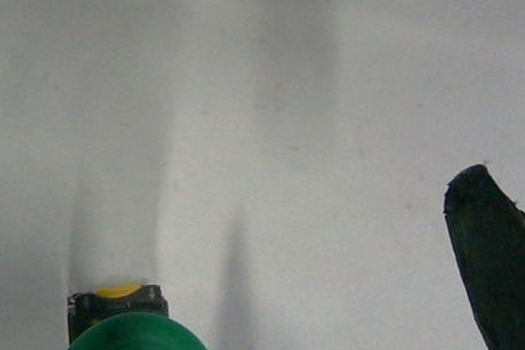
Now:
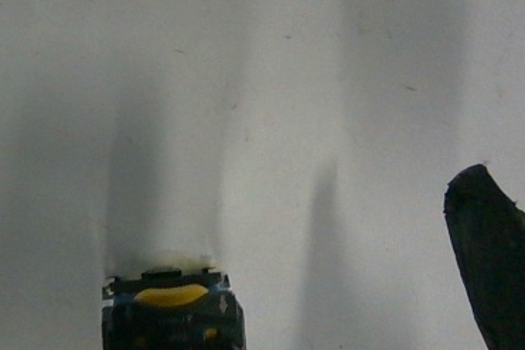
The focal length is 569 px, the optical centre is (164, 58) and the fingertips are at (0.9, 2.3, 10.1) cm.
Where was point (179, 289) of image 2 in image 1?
[123, 287]
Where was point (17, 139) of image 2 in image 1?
[2, 193]
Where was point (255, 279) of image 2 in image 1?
[183, 297]
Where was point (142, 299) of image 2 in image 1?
[96, 293]
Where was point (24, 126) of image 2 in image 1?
[8, 184]
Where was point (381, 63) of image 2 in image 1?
[273, 130]
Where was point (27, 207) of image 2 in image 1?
[9, 245]
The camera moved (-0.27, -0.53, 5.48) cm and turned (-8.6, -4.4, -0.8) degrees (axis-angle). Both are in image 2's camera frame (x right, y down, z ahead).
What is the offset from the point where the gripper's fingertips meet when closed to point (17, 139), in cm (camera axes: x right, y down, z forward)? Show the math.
Match in image 1: (2, 193)
Lens distortion: small
Without the rotation = (2, 193) rotated by (8.6, 4.4, 0.8) degrees = (50, 102)
Parallax in y = 102 − 139 = -37 px
Pixels from centre = 102 − 58 = 44 px
Depth = (focal length × move down − pixels from centre × move ahead) / parallax = (569 × (-0.53) − 44 × 5.48) / (-37) = (-301.57 − 241.12) / (-37) = -542.69 / (-37) = 14.7 cm
Right of the camera = (x − centre x) × depth / focal length = (17 − 164) × 14.7 / 569 = -3.8 cm
Down from the camera = (y − centre y) × depth / focal length = (139 − 58) × 14.7 / 569 = 2.1 cm
From the fingertips = (right, down, depth) − fingertips = (-3.8, 2.1, 14.7) − (0.9, 2.3, 10.1) = (-4.7, -0.2, 4.6) cm
Between the fingers? no
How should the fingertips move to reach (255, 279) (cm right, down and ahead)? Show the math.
Match in image 1: (183, 297)
Lens distortion: small
Without the rotation = (183, 297) rotated by (8.6, 4.4, 0.8) degrees = (222, 203)
Parallax in y = 203 − 279 = -76 px
Pixels from centre = 203 − 58 = 145 px
Depth = (focal length × move down − pixels from centre × move ahead) / parallax = (569 × (-0.53) − 145 × 5.48) / (-76) = (-301.57 − 794.6) / (-76) = -1096.17 / (-76) = 14.4 cm
Right of the camera = (x − centre x) × depth / focal length = (255 − 164) × 14.4 / 569 = 2.3 cm
Down from the camera = (y − centre y) × depth / focal length = (279 − 58) × 14.4 / 569 = 5.6 cm
From the fingertips = (right, down, depth) − fingertips = (2.3, 5.6, 14.4) − (0.9, 2.3, 10.1) = (1.4, 3.3, 4.3) cm
Between the fingers? no
